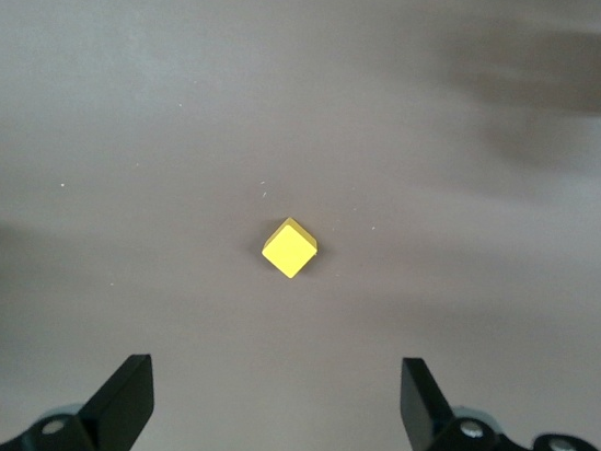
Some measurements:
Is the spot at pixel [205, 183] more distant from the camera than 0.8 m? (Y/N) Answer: N
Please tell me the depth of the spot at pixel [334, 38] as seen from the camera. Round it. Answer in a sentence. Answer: The camera sees the spot at pixel [334, 38] at a depth of 0.51 m.
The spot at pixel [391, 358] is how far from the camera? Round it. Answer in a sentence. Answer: The spot at pixel [391, 358] sits 0.59 m from the camera.
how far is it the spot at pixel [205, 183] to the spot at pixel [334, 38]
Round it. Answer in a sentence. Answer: A string stretched from the spot at pixel [205, 183] to the spot at pixel [334, 38] would measure 0.24 m.
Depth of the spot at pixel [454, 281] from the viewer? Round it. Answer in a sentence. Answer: The spot at pixel [454, 281] has a depth from the camera of 0.57 m.
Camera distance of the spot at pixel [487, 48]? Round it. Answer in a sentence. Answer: The z-distance from the camera to the spot at pixel [487, 48] is 0.50 m.
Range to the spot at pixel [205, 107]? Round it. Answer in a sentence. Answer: The distance between the lens and the spot at pixel [205, 107] is 0.53 m.
